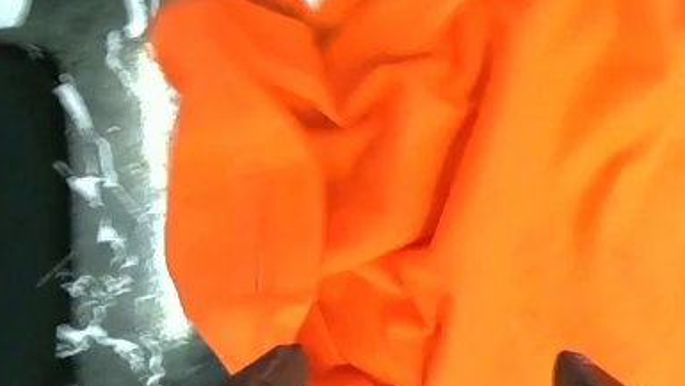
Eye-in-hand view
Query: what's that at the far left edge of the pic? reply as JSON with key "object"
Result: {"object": "smooth black item with a rounded corner, partly out of frame"}
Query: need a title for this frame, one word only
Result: Fabric
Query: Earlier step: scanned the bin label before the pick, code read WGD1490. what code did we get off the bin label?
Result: Bin label code WGD1490
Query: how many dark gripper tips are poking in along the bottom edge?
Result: Two gripper tips are visible at the bottom edge.
Query: I need to line up with the orange cloth at 668,146. How far sideways? Round it.
Result: My estimate is 0.10 m right.
Query: Depth reading at the orange cloth at 668,146? Round it.
Result: I'd estimate 0.29 m.
